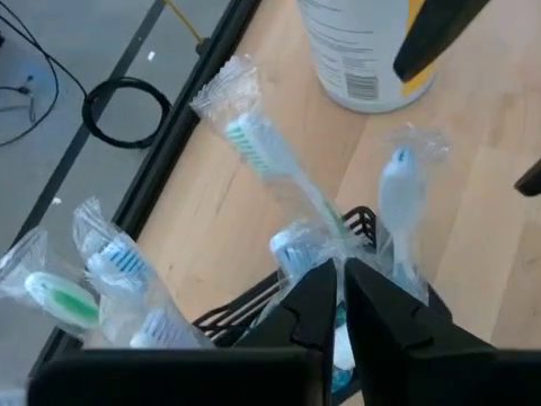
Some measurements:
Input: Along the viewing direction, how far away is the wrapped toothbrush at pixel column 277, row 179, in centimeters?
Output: 14.6 centimeters.
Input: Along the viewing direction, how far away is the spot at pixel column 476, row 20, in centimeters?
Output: 30.9 centimeters.
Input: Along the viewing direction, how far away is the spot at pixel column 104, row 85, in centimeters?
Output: 124.8 centimeters.
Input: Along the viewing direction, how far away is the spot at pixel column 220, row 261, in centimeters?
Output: 31.3 centimeters.
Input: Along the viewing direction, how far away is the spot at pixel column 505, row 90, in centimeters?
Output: 28.2 centimeters.
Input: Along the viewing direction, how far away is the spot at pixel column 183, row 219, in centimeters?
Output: 33.7 centimeters.
